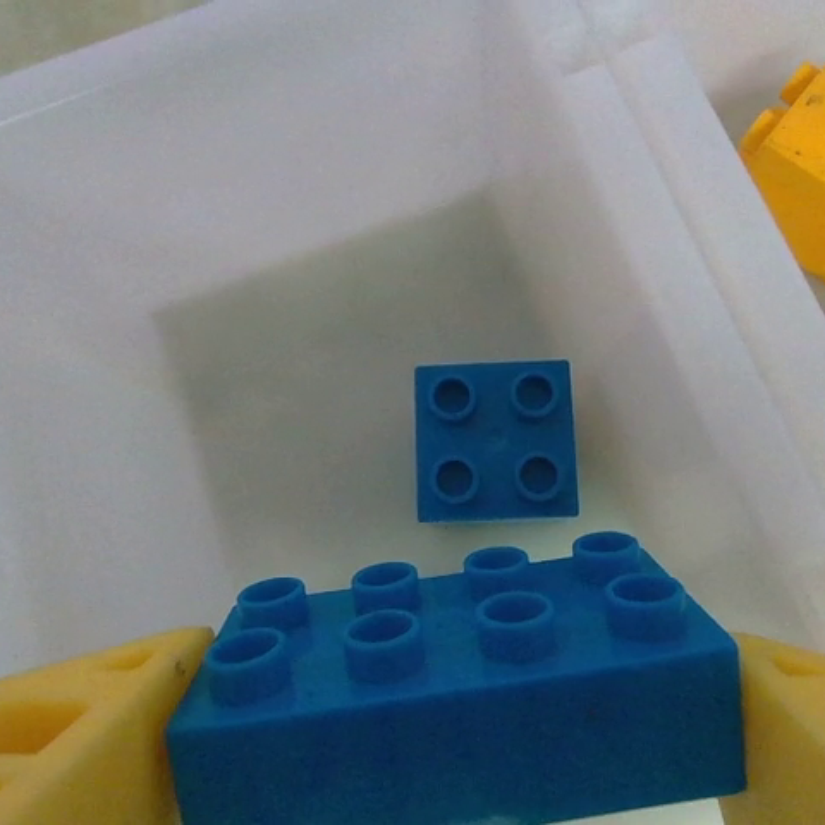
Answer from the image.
If each object's y is its pixel distance from the top edge of the image, which is nearer zero, the long blue lego at 461,688 or the small blue lego at 495,439? The small blue lego.
Applying a synthetic depth-of-field filter focused right near the lens, which would lose less detail, the long blue lego at 461,688 or the small blue lego at 495,439? The long blue lego.
